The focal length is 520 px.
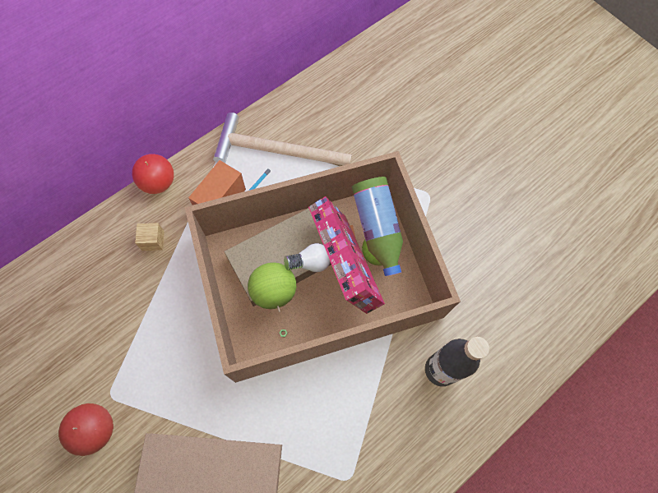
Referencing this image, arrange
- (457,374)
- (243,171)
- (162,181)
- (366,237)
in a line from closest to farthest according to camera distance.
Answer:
(457,374)
(366,237)
(162,181)
(243,171)

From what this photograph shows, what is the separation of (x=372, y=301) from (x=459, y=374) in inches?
7.01

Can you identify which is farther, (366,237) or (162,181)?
(162,181)

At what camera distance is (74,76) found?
2.830ft

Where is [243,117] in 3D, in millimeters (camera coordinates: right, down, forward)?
(-184, -281, 1117)

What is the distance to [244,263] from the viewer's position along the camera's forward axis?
0.95m

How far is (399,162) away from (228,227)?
0.35 m

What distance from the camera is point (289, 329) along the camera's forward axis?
949 mm

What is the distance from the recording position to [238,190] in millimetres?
1022

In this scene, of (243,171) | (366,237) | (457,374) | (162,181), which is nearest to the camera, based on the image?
(457,374)

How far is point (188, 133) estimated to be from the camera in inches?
46.62

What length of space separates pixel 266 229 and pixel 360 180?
209 millimetres

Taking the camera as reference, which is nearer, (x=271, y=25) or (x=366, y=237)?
(x=366, y=237)

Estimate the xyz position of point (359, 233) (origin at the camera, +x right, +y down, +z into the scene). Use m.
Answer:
(0.059, -0.025, 1.020)

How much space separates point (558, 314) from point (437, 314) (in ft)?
0.82

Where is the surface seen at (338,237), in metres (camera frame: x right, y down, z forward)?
(0.016, -0.016, 0.872)

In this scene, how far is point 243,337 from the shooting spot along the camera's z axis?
37.10 inches

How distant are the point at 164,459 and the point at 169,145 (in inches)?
26.52

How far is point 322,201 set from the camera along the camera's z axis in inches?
36.08

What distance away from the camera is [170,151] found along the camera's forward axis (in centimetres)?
119.0

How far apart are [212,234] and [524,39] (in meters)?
0.85

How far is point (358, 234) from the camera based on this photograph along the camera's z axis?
1019 millimetres

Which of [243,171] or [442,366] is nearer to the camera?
[442,366]
